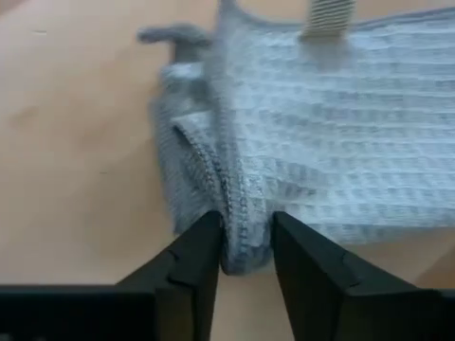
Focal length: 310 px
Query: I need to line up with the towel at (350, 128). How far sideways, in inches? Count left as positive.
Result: -2
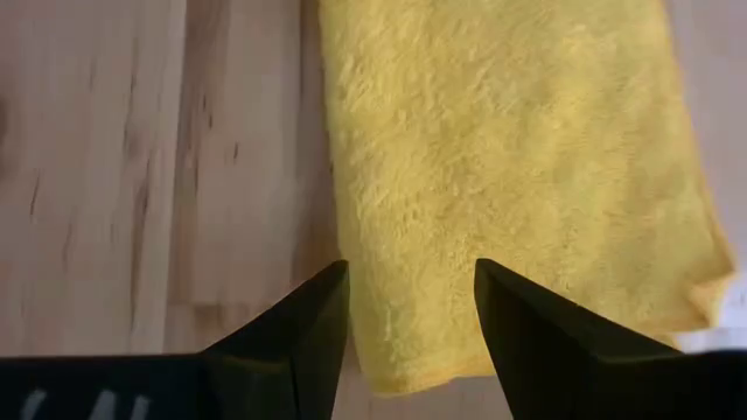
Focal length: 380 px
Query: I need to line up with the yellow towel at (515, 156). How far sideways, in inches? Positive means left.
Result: -2
